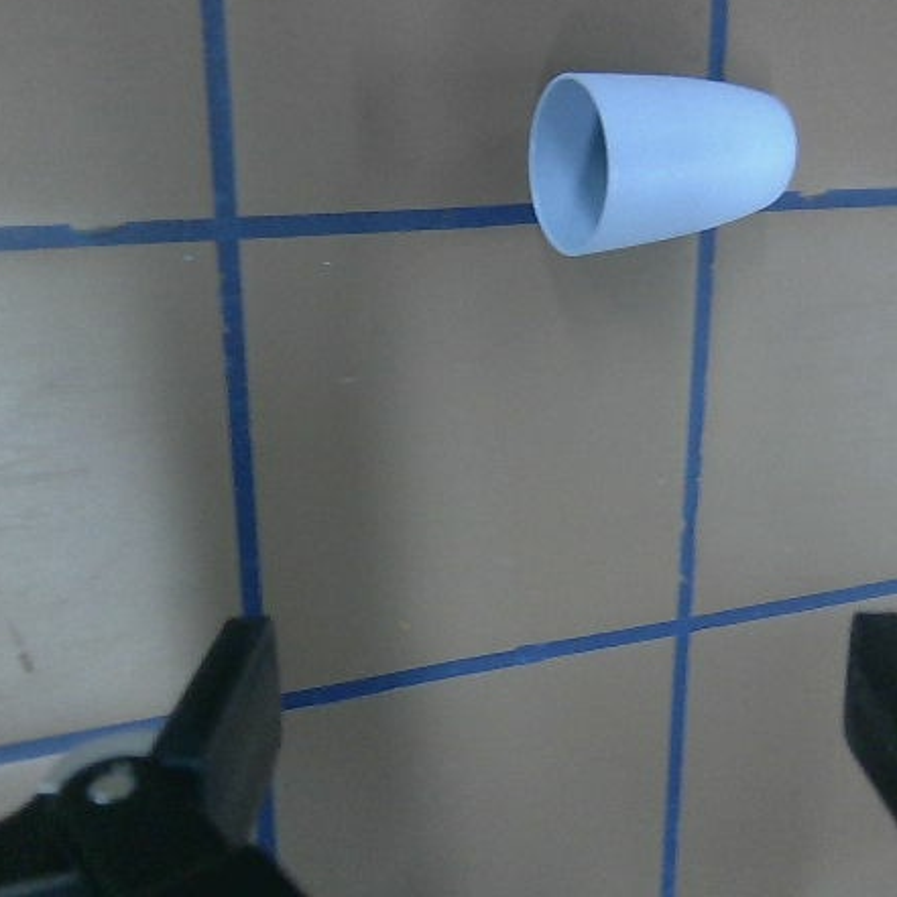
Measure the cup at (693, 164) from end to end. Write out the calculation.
True span ≈ 12.0 cm
Opposite edges: (529, 164), (794, 164)
Span in the image = 794 - 529 = 265 px
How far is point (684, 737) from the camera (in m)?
0.569
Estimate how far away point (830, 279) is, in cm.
52.1
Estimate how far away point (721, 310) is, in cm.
50.4
